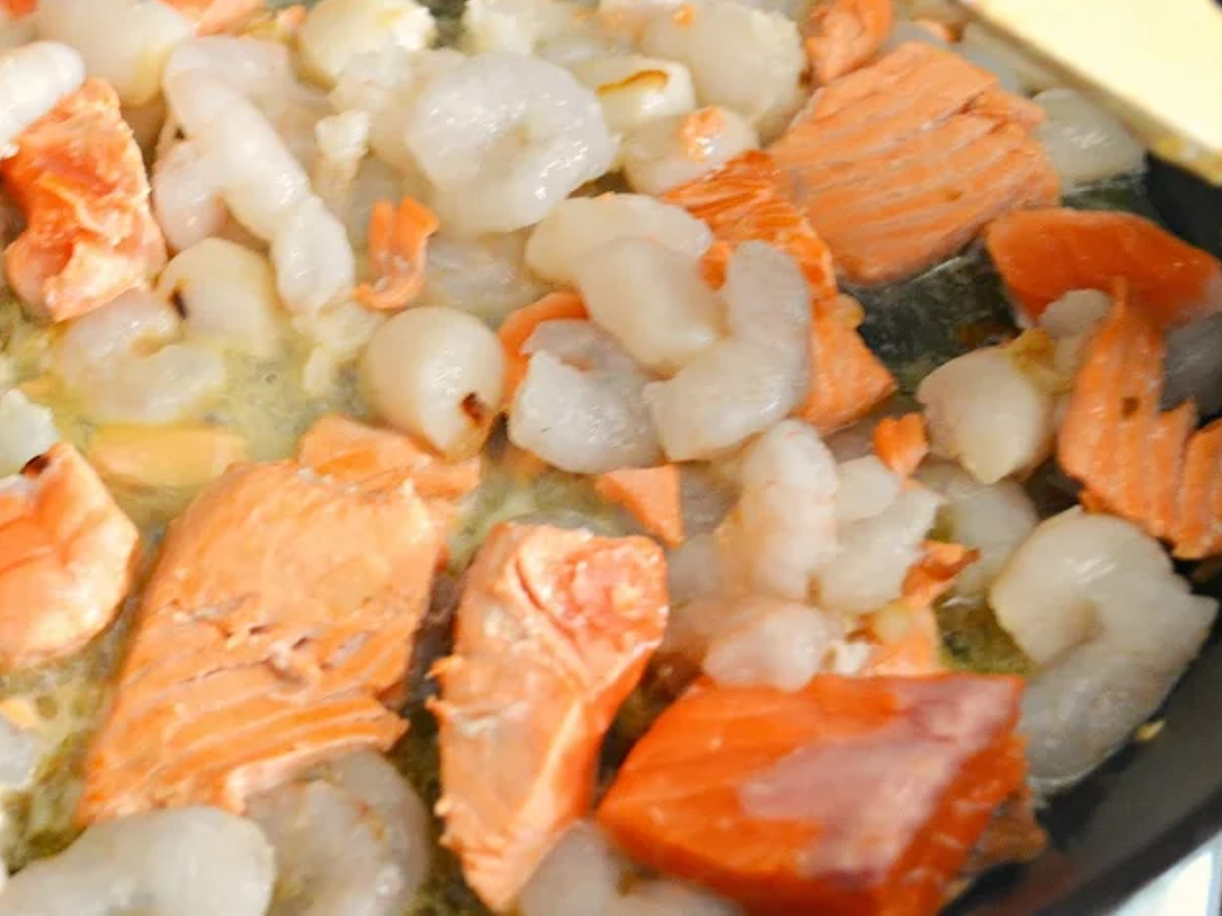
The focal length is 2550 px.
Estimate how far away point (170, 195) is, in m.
0.384
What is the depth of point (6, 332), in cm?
38.3
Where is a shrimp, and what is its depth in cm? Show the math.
Pixel: (1094, 636)
Edges: (1080, 776), (1106, 517)
Size in the image = √((1106 - 1080)² + (776 - 517)²) = 260 px
True size ≈ 3.5 cm
Distance from the camera = focal length × true size / size in the image = 2550 × 3.5 / 260 = 34.3 cm
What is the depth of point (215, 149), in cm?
38.2
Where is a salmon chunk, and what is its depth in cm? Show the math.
Pixel: (266, 642)
Edges: (98, 821), (402, 486)
Size in the image = √((402 - 98)² + (821 - 486)²) = 452 px
True size ≈ 6.0 cm
Distance from the camera = focal length × true size / size in the image = 2550 × 6.0 / 452 = 33.8 cm
